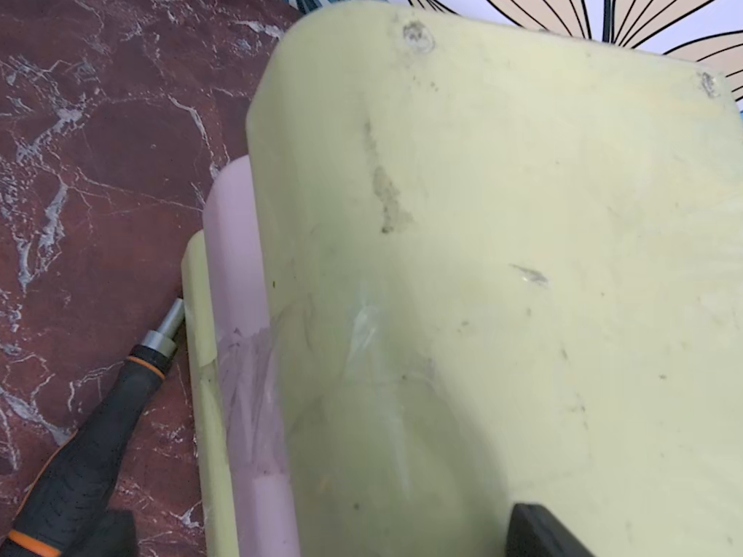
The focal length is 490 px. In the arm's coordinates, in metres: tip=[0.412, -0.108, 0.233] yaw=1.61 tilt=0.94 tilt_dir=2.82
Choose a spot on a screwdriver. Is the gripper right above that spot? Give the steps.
Screwdriver: at (70, 493)
Where the gripper would land: (308, 524)
Error right in the picture ≈ -0.043 m
Error up in the picture ≈ 0.000 m
Picture right, in the arm's axes = (cos(yaw), sin(yaw)) = (cos(1.61), sin(1.61)) = (-0.039, 0.999)
Picture up, in the arm's axes = (-sin(yaw), cos(yaw)) = (-0.999, -0.039)
Move = error right × picture right + error up × picture up = -0.043 × (-0.039, 0.999) + 0.000 × (-0.999, -0.039) = (0.002, -0.043) m
Goal = tip + move = (0.412, -0.108) + (0.002, -0.043) = (0.414, -0.151) m
Distance to move = √(0.002² + (-0.043)²) = 0.043 m
Lined up (within 0.02 m)? 0.043 ≥ 0.02, so no
